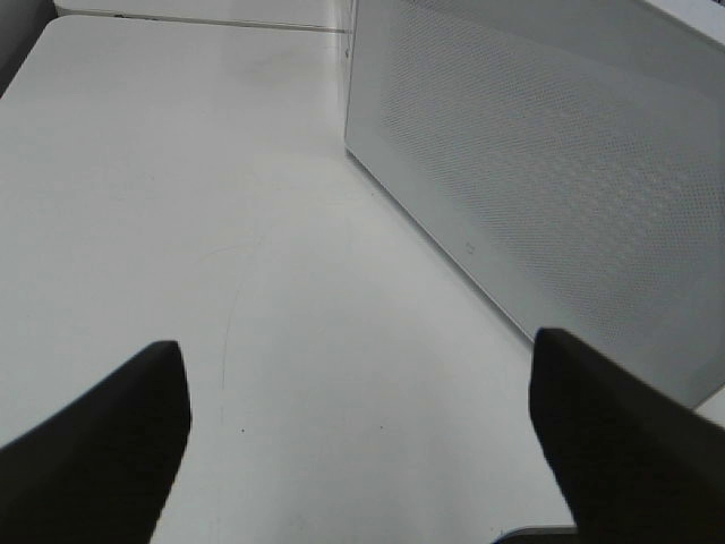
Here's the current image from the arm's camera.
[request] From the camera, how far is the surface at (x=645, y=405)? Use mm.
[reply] Approximately 87 millimetres
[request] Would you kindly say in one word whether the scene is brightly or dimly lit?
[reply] Brightly
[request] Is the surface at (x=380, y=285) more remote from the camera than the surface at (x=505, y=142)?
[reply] Yes
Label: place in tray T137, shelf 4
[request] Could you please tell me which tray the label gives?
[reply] The label gives tray T137.
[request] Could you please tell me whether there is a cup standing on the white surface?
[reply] No, there isn't.
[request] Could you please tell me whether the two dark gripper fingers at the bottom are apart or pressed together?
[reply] They are apart.
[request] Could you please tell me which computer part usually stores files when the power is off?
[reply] The storage drive
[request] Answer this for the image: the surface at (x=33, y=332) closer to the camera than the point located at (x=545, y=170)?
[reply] No
